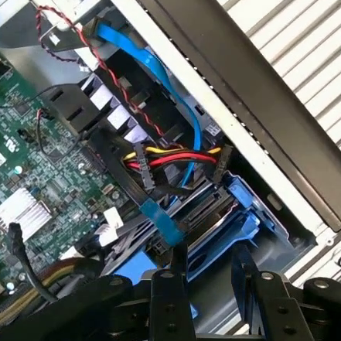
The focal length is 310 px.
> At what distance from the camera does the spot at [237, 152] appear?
approximately 181 mm
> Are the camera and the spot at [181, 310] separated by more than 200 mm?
no
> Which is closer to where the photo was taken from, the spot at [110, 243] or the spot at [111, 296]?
the spot at [111, 296]
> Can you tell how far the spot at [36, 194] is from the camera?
approximately 331 mm
